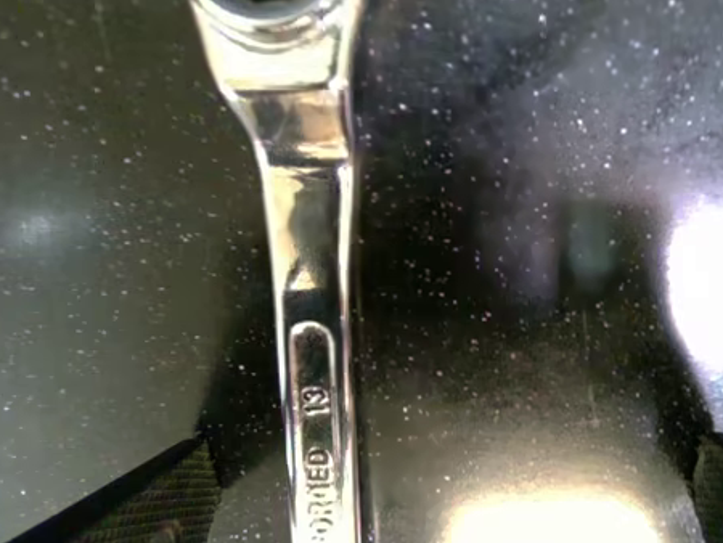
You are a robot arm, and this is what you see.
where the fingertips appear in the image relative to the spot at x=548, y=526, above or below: above
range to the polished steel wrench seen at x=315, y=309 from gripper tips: 3.9 centimetres
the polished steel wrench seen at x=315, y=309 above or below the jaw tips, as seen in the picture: above
